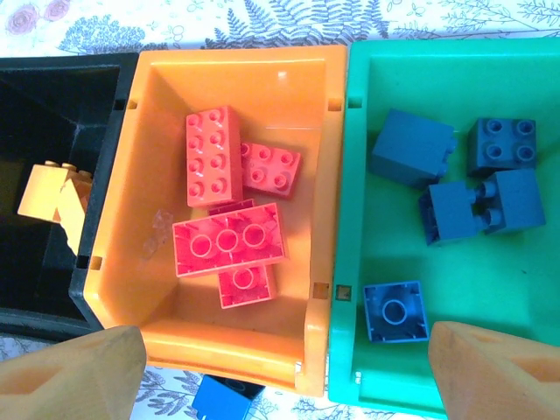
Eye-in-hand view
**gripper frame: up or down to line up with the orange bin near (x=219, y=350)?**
Down

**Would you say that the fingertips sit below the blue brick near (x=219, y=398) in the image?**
No

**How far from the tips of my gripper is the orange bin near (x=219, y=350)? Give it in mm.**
About 104 mm

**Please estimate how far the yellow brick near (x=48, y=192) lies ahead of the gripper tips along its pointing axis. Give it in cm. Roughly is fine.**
About 16 cm

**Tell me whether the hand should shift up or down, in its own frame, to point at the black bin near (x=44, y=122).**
Up

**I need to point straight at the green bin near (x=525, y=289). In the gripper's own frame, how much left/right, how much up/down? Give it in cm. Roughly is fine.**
Right: 14 cm, down: 5 cm

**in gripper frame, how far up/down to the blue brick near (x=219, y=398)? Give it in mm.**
Down: 105 mm

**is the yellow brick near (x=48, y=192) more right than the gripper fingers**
No

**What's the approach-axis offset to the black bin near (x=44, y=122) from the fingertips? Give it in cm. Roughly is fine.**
About 20 cm

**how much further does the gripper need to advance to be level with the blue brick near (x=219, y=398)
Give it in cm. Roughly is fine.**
About 6 cm

